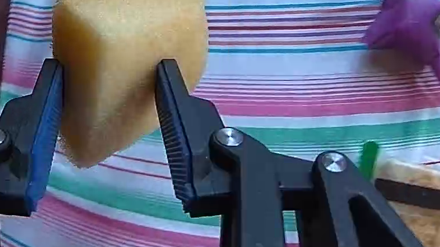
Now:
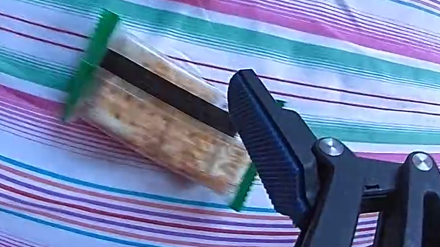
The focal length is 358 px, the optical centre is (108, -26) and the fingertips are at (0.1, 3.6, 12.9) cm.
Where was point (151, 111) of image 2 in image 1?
[422, 222]
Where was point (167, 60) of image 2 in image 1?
[427, 168]
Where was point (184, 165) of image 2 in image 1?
out of view
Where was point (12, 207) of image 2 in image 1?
out of view
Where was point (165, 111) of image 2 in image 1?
[434, 217]
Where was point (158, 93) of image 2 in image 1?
[426, 202]
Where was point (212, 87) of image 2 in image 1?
out of view
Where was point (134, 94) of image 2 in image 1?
[408, 212]
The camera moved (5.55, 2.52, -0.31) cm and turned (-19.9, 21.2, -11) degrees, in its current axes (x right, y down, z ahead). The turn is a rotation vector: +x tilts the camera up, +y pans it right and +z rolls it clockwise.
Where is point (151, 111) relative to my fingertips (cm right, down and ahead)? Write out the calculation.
Match in image 1: (422, 222)
Lens distortion: too large to triangulate
Depth ≈ 16.3 cm
Right of the camera ≈ 2.0 cm
Down from the camera ≈ 6.6 cm
Offset = (right, down, depth) - fingertips = (2.0, 6.6, 16.3) - (0.1, 3.6, 12.9) = (1.9, 3.0, 3.4) cm
Between the fingers? no
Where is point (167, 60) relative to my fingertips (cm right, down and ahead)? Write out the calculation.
Match in image 1: (427, 168)
Lens distortion: too large to triangulate
Depth ≈ 17.2 cm
Right of the camera ≈ 2.9 cm
Down from the camera ≈ 4.3 cm
Offset = (right, down, depth) - fingertips = (2.9, 4.3, 17.2) - (0.1, 3.6, 12.9) = (2.8, 0.7, 4.3) cm
Between the fingers? no
